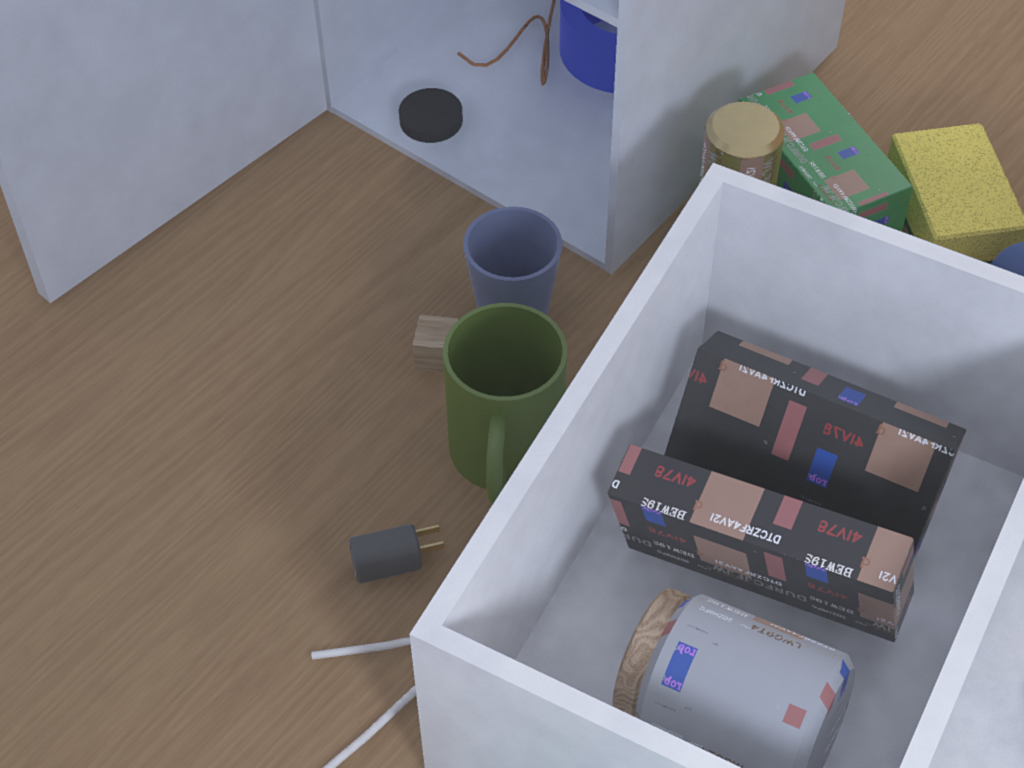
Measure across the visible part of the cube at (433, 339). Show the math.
Real size ≈ 3.8 cm
Endpoints: (427, 370), (439, 316)
Size in the image = √((439 − 427)² + (370 − 316)²) = 55 px
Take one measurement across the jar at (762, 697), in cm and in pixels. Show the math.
Real size ≈ 12.6 cm
Endpoints: (629, 642), (838, 729)
Size in the image = √((838 − 629)² + (729 − 642)²) = 226 px
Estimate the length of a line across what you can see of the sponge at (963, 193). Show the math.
Real size ≈ 7.4 cm
Endpoints: (908, 207), (1008, 182)
Size in the image = √((1008 − 908)² + (207 − 182)²) = 103 px
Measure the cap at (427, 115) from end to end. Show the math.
Real size ≈ 4.9 cm
Endpoints: (399, 115), (462, 115)
Size in the image = 462 − 399 = 63 px
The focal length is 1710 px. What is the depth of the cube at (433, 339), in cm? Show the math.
Depth = focal length × real size / size in the image = 1710 × 3.8 / 55 = 118.1 cm
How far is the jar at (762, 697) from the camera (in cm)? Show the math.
Depth = focal length × real size / size in the image = 1710 × 12.6 / 226 = 95.3 cm
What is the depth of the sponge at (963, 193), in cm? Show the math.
Depth = focal length × real size / size in the image = 1710 × 7.4 / 103 = 122.9 cm
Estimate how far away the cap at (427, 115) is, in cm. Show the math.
Depth = focal length × real size / size in the image = 1710 × 4.9 / 63 = 133.0 cm
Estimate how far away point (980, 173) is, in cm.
125.2
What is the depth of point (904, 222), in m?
1.276
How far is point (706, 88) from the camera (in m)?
1.217
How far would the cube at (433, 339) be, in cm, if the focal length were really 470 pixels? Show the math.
Depth = focal length × real size / size in the image = 470 × 3.8 / 55 = 32.5 cm
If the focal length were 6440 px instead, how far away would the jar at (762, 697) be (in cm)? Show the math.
Depth = focal length × real size / size in the image = 6440 × 12.6 / 226 = 359.0 cm
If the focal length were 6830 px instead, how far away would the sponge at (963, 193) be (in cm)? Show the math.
Depth = focal length × real size / size in the image = 6830 × 7.4 / 103 = 490.7 cm
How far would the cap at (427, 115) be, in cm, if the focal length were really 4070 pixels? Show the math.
Depth = focal length × real size / size in the image = 4070 × 4.9 / 63 = 316.6 cm
